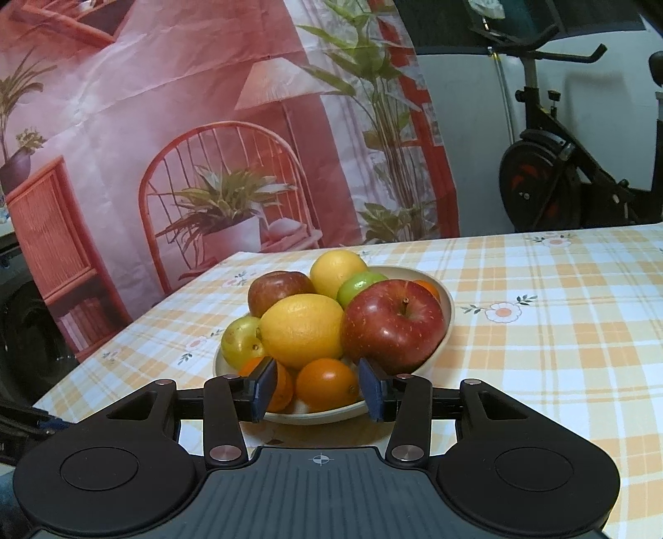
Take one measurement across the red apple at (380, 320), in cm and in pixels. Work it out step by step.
Actual span ≈ 6.1 cm
Opposite edges: (346, 307), (439, 343)
Span in the image = √((439 - 346)² + (343 - 307)²) = 100 px
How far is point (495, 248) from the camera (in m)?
0.324
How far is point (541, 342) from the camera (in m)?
0.173
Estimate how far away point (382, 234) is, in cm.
87.7
